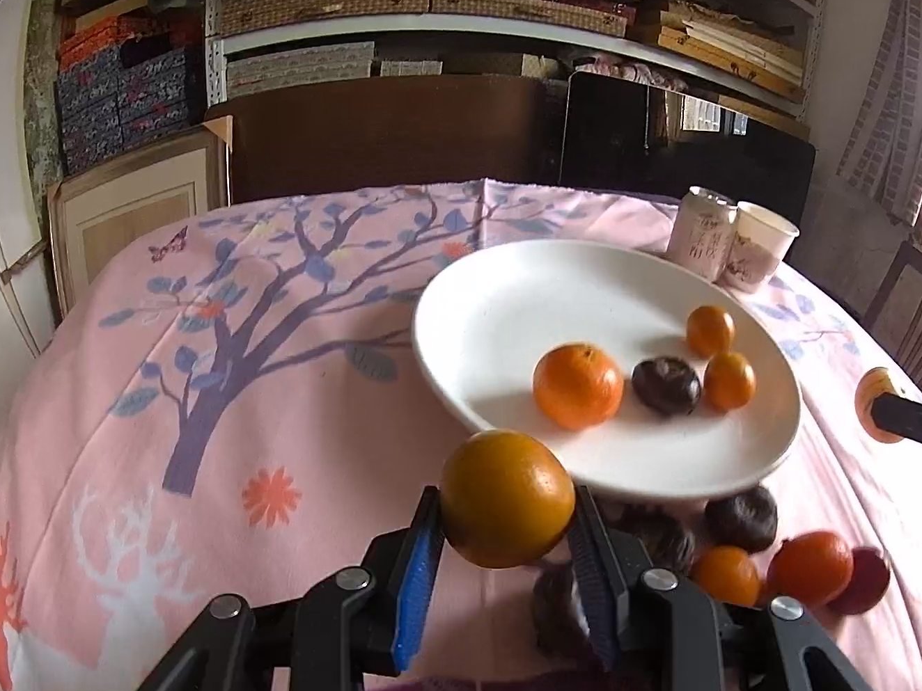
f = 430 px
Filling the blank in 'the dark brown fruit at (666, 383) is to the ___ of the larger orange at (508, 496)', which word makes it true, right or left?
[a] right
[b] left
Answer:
[a]
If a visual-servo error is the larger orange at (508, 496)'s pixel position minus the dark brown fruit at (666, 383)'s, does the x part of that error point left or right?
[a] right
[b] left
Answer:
[b]
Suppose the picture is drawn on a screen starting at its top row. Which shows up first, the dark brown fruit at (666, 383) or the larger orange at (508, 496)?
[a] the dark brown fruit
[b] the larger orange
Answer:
[a]
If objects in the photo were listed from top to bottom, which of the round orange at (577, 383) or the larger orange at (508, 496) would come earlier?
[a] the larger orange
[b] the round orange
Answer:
[b]
